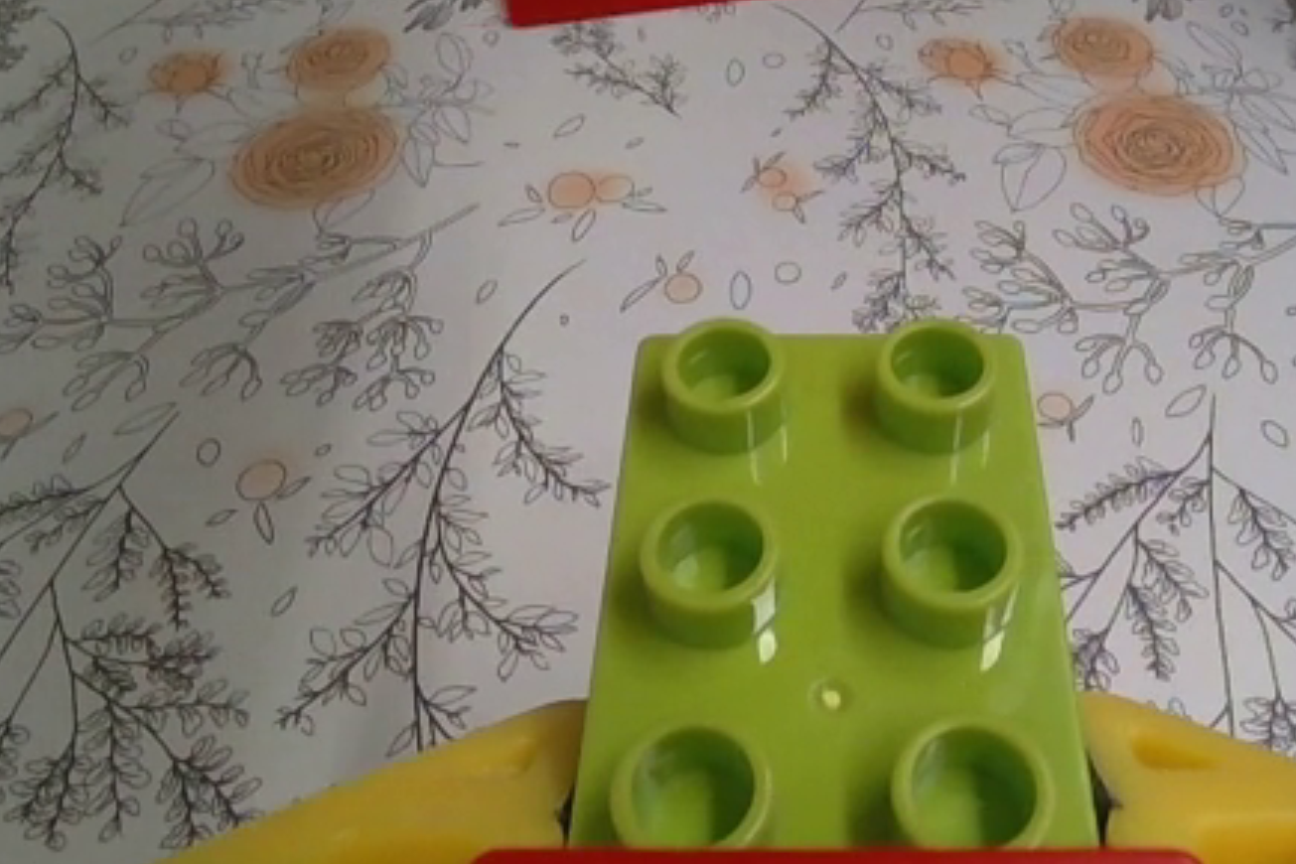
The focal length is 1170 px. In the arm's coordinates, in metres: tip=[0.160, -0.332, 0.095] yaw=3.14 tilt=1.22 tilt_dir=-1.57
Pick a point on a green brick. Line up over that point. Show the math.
Green brick: pixel (835, 653)
Going straight down, the gripper lands at: (831, 760)
Offset right in the picture ~ 0.000 m
Offset up in the picture ~ -0.003 m
Picture right, in the arm's axes = (cos(yaw), sin(yaw)) = (cos(3.14), sin(3.14)) = (-1.000, 0.002)
Picture up, in the arm's axes = (-sin(yaw), cos(yaw)) = (-0.002, -1.000)
Move = offset right * picture right + offset up * picture up = 0.000 * (-1.000, 0.002) + (-0.003) * (-0.002, -1.000) = (0.000, 0.003) m
Goal = tip + move = (0.160, -0.332) + (0.000, 0.003) = (0.160, -0.329) m
Distance to move = sqrt(0.000**2 + 0.003**2) = 0.003 m
Already lined up (within 0.02 m)? 0.003 < 0.02, so yes
